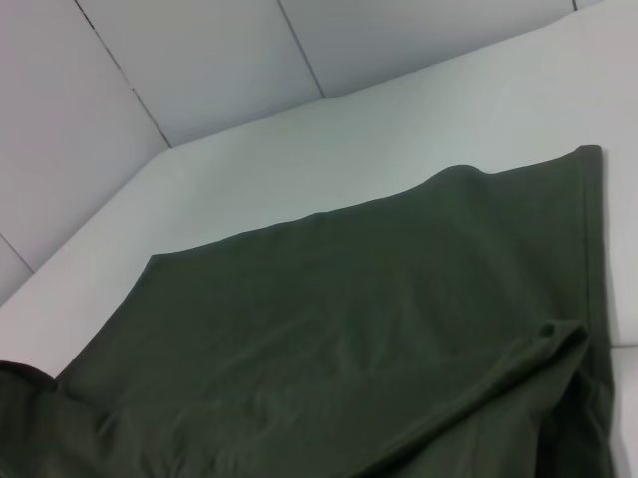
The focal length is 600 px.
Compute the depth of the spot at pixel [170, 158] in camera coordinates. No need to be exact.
113 centimetres

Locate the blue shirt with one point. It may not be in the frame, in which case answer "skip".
skip

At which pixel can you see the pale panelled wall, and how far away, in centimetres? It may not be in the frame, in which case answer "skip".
[200, 60], 104 centimetres

